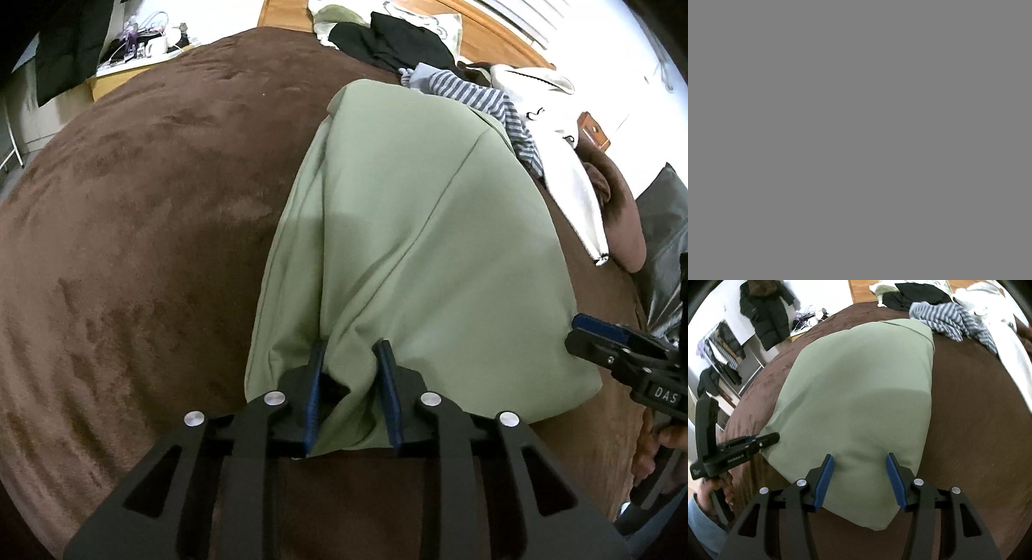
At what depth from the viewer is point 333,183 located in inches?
5.09

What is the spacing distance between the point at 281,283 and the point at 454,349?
0.093 meters

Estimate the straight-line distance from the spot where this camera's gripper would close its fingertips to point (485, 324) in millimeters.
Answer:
81

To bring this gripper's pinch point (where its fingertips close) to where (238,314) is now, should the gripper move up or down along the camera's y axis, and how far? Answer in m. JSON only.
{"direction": "up", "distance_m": 0.019}

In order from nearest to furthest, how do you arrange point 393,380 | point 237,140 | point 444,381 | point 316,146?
1. point 393,380
2. point 444,381
3. point 316,146
4. point 237,140

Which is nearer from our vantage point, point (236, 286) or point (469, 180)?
point (236, 286)

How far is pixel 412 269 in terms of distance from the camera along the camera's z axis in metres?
0.127

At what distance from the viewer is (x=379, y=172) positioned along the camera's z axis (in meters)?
0.139

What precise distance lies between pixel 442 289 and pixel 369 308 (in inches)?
1.90

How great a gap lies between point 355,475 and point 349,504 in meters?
0.017

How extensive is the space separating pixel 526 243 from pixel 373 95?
0.524 feet

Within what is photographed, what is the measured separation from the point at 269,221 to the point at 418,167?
0.335 feet

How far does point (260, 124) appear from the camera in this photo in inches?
8.85

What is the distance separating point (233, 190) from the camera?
168mm

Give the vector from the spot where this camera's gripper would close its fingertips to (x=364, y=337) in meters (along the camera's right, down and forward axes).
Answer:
(0.008, -0.013, -0.023)

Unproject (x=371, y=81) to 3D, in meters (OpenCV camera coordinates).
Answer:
(0.021, -0.168, 0.170)

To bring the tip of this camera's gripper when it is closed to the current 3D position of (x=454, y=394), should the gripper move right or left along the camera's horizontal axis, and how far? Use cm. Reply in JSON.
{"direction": "right", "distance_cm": 5.6}

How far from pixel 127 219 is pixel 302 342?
0.141 m

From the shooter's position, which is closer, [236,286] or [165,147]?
[236,286]

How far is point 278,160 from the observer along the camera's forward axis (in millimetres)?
201

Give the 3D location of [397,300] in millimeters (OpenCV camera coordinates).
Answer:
(23, 7, 119)

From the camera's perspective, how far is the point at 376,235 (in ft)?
0.411

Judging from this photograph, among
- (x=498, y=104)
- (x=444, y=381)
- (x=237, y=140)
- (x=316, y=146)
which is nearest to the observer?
(x=444, y=381)

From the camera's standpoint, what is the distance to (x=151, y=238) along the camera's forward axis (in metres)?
0.127

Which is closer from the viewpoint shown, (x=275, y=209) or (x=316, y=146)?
(x=316, y=146)

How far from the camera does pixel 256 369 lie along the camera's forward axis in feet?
0.358

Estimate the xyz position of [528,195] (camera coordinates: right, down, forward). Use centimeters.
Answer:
(16.4, -8.0, 18.6)
